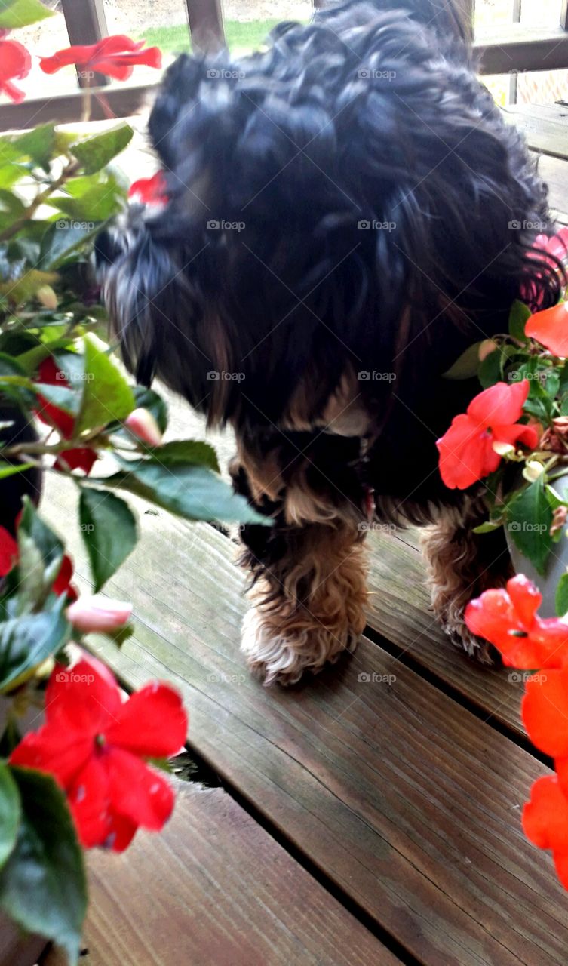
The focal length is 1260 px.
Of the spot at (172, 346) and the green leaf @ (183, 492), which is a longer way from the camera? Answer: spot at (172, 346)
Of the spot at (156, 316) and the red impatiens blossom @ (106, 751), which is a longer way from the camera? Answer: spot at (156, 316)
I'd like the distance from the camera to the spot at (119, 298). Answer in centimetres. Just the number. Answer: 49.3
